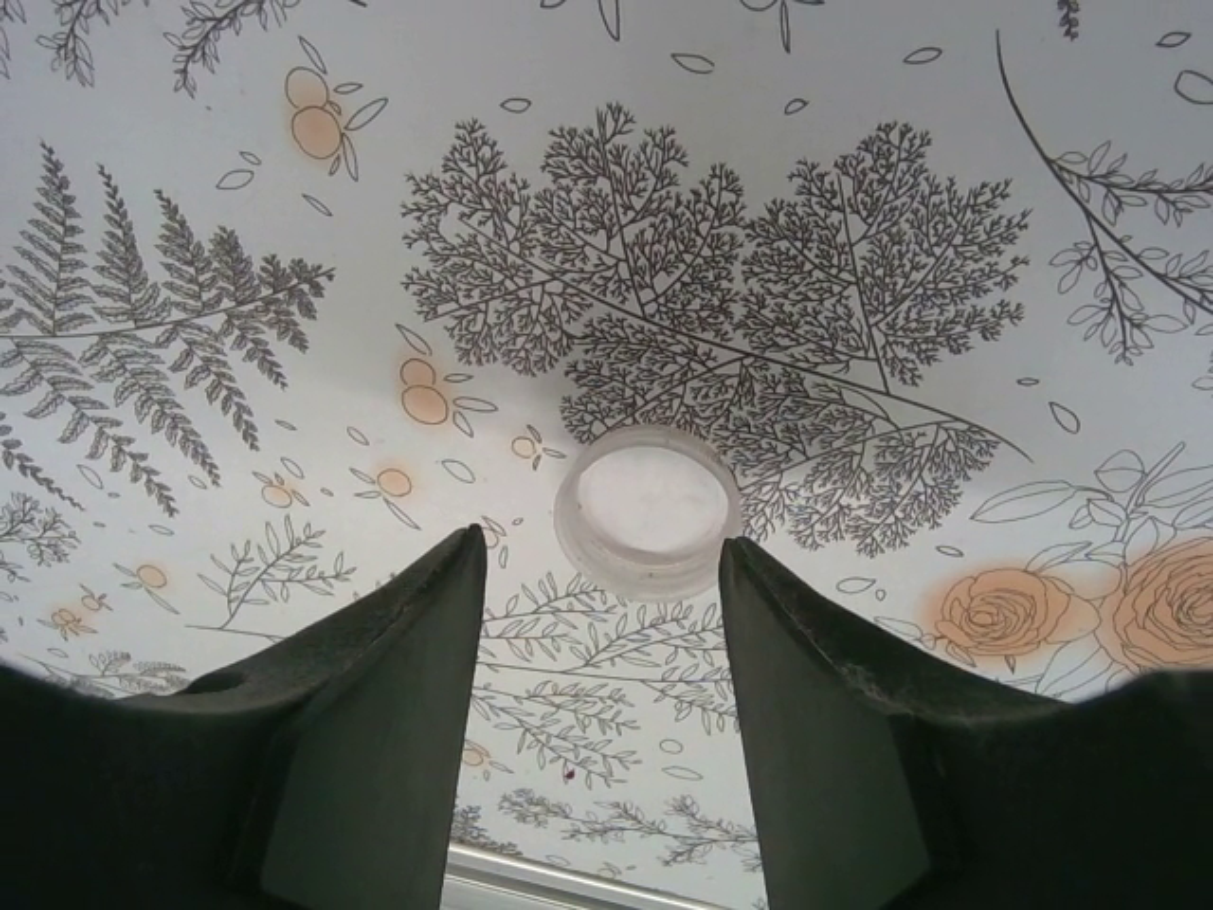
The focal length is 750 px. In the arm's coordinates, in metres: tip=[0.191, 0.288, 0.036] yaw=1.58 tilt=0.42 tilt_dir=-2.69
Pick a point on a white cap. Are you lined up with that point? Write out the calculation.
White cap: pixel (647, 510)
Spot straight below the gripper: (625, 482)
Gap right in the image ≈ 0.006 m
Gap up in the image ≈ -0.007 m
Image right, in the arm's axes = (cos(yaw), sin(yaw)) = (cos(1.58), sin(1.58)) = (-0.009, 1.000)
Image up, in the arm's axes = (-sin(yaw), cos(yaw)) = (-1.000, -0.009)
Move = gap right × image right + gap up × image up = 0.006 × (-0.009, 1.000) + (-0.007) × (-1.000, -0.009) = (0.007, 0.006) m
Target = tip + move = (0.191, 0.288) + (0.007, 0.006) = (0.198, 0.294) m
Distance to move = √(0.007² + 0.006²) = 0.009 m
Lined up (within 0.02 m)? 0.009 < 0.02, so yes
